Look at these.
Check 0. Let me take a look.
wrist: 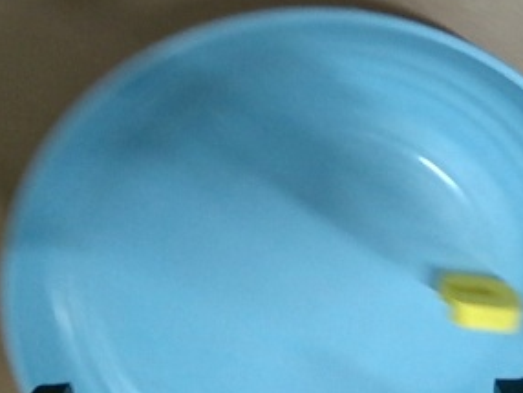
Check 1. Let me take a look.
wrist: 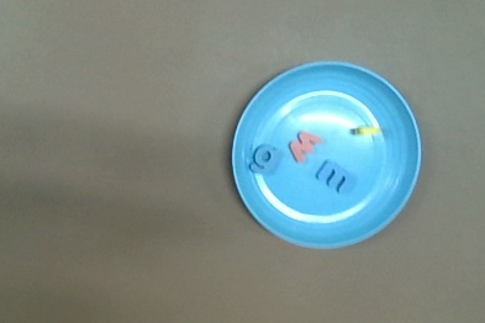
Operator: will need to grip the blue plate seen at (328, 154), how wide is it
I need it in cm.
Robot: 19.8
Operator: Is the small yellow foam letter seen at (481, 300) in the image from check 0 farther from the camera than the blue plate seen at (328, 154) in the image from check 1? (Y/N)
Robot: N
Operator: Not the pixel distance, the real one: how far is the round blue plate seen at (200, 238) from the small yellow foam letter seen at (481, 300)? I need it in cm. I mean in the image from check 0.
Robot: 9.2
